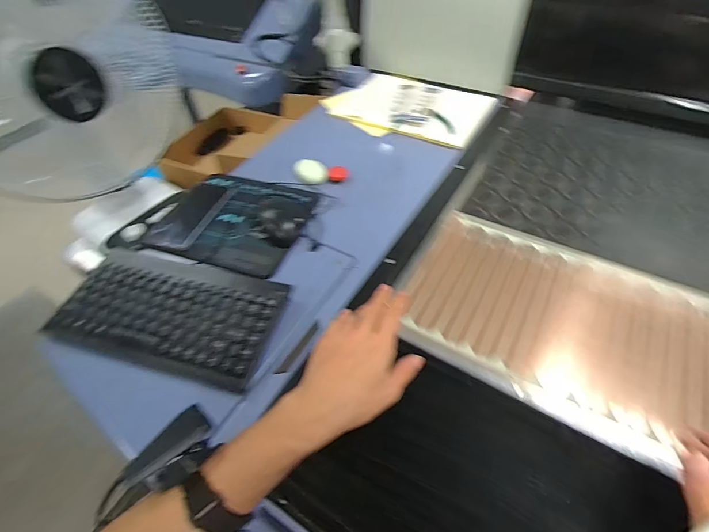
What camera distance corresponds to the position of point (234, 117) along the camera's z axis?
1434mm

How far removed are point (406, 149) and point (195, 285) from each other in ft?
1.609

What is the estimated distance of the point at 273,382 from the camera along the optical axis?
0.430 metres

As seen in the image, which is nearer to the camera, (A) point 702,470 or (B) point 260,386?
(A) point 702,470

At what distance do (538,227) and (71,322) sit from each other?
2.225ft

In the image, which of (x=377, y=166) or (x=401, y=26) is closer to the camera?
(x=377, y=166)

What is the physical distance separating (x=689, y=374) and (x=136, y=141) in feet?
3.627

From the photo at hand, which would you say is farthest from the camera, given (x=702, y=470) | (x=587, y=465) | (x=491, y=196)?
(x=491, y=196)

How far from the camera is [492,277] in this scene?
522 mm

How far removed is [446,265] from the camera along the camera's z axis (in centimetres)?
53.7

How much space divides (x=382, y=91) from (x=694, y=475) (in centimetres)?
85.6

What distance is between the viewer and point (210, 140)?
1342mm

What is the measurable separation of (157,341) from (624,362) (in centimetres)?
55.9

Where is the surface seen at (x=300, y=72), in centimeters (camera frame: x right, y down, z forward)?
(-22.8, -81.9, 155.2)

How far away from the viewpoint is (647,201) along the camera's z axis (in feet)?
2.019

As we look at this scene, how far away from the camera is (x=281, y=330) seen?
466 millimetres

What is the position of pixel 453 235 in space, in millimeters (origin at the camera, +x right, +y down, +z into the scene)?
(157, -48, 577)

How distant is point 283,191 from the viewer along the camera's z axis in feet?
2.194

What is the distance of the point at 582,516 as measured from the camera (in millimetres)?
345

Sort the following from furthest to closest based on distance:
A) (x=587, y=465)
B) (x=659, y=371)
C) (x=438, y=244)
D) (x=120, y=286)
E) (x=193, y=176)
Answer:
(x=193, y=176) → (x=438, y=244) → (x=120, y=286) → (x=659, y=371) → (x=587, y=465)

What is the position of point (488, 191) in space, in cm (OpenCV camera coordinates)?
(23.5, -13.1, 64.1)

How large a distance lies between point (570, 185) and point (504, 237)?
0.205 m

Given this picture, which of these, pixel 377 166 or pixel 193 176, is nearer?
pixel 377 166
